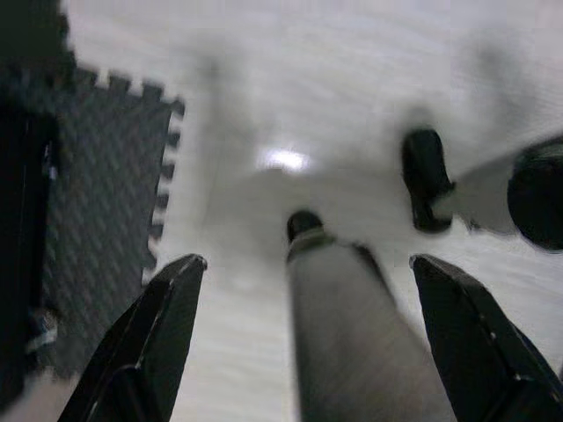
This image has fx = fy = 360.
the black foam mat distance from viewpoint = 0.601 m
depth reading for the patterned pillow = Can't see any patterned pillow
